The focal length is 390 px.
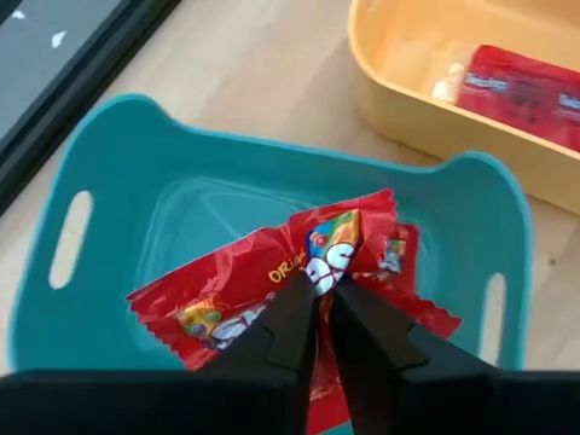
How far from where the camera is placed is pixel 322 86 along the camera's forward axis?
0.262 m

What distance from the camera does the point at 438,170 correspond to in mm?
184

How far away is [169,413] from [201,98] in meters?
0.256

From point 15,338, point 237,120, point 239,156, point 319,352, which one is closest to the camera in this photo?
point 319,352

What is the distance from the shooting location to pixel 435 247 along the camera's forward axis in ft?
0.747

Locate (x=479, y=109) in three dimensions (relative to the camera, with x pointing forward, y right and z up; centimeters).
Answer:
(24.0, 11.7, 6.7)

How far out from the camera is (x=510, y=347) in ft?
0.503

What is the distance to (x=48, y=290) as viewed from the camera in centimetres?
17.7

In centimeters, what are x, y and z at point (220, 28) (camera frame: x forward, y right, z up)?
(27.6, -4.9, 13.3)

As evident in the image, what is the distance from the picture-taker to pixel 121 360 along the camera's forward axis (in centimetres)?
21.1

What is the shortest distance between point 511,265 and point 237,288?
0.394 ft

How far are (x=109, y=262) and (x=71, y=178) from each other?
5.4 centimetres

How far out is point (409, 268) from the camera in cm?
22.3

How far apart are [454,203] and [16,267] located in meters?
0.268

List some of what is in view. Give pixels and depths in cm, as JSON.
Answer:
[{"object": "red candy packet", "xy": [344, 242], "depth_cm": 10.1}, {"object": "teal bin", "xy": [85, 157], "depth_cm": 17.9}]

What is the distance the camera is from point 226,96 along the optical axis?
26.5cm

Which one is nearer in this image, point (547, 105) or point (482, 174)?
point (482, 174)

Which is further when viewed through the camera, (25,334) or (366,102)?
(366,102)
